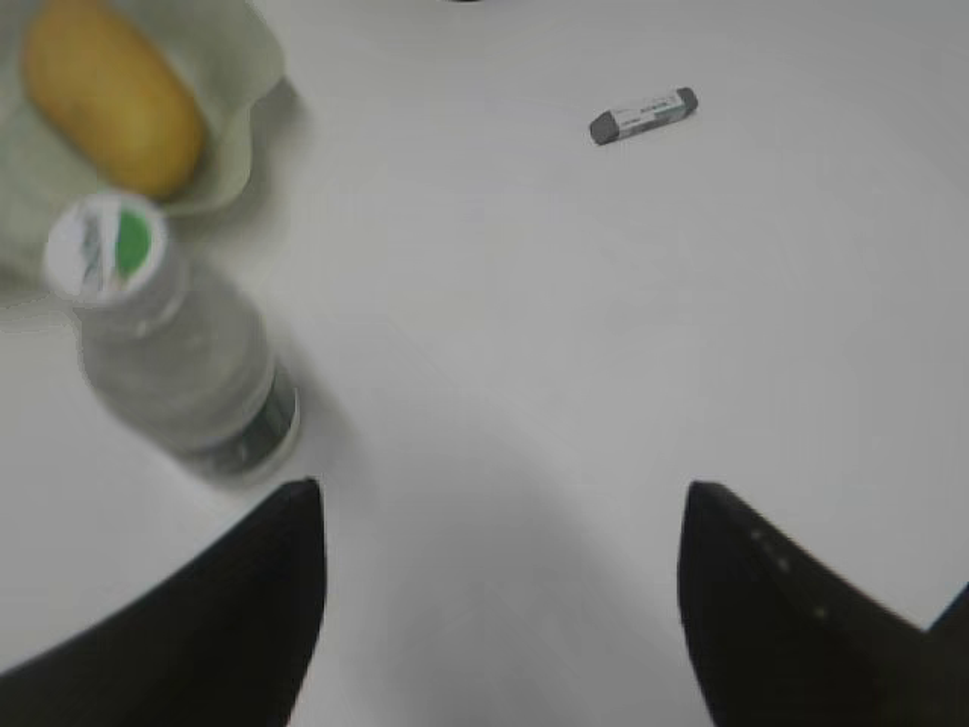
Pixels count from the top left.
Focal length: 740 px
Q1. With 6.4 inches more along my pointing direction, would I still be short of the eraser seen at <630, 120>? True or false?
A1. true

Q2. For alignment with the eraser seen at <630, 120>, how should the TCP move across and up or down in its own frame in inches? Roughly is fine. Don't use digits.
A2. right: three inches, then up: two inches

